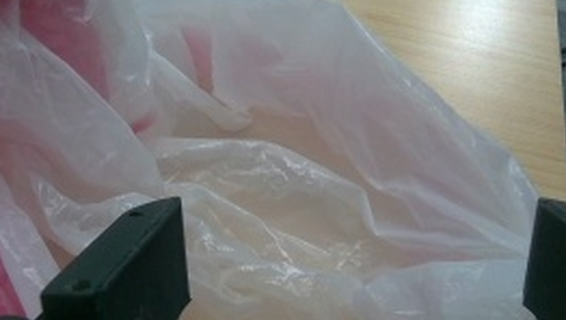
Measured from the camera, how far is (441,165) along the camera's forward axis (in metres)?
0.158

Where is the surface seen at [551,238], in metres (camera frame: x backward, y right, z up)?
(-0.082, 0.049, -0.014)

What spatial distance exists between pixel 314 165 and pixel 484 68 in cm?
14.6

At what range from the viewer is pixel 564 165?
214 mm

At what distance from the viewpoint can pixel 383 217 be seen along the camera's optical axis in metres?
0.171

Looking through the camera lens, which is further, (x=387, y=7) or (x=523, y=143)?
(x=387, y=7)

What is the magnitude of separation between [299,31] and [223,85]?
0.050 metres

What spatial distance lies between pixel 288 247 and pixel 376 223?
0.034 metres

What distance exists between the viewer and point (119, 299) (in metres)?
0.069

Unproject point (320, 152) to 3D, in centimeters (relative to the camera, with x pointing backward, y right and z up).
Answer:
(-19.8, 1.6, 0.3)

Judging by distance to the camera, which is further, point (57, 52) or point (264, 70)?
point (264, 70)

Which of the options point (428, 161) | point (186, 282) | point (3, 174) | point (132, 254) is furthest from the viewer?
point (428, 161)

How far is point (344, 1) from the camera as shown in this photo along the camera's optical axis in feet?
1.047

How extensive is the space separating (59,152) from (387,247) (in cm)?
11.0

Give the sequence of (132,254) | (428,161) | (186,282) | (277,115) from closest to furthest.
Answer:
(132,254) < (186,282) < (428,161) < (277,115)

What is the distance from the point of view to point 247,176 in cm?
17.6

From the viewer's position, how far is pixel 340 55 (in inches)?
6.51

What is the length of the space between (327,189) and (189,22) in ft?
0.277

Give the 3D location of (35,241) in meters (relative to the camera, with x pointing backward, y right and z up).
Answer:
(-0.119, -0.061, -0.020)

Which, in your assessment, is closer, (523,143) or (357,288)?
(357,288)

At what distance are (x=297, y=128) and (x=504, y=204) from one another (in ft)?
0.301

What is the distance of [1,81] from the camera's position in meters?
0.118

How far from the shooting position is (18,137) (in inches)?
4.98
